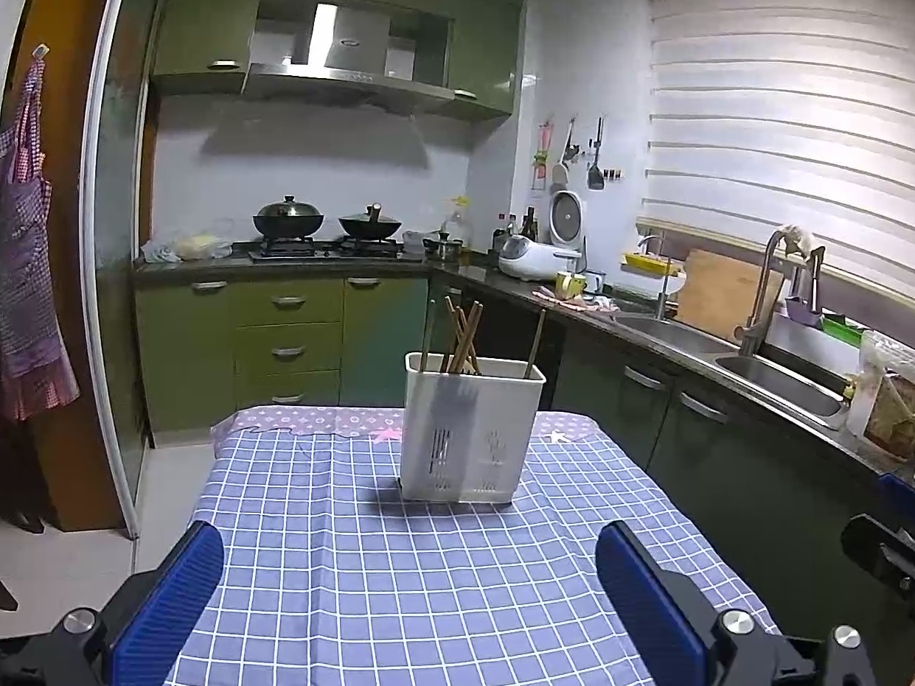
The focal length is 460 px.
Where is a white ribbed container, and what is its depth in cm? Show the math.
Position in the image: (467, 425)
Opposite edges: (403, 425), (530, 434)
Apparent size = √((530 - 403)² + (434 - 425)²) = 127 px
Real size ≈ 13.7 cm
Distance = focal length · real size / apparent size = 460 · 13.7 / 127 = 49.6 cm
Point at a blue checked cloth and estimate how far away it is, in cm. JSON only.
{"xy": [389, 658], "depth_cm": 31.4}
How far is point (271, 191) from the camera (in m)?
2.030
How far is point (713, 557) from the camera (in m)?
0.426
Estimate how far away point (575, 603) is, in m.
0.374
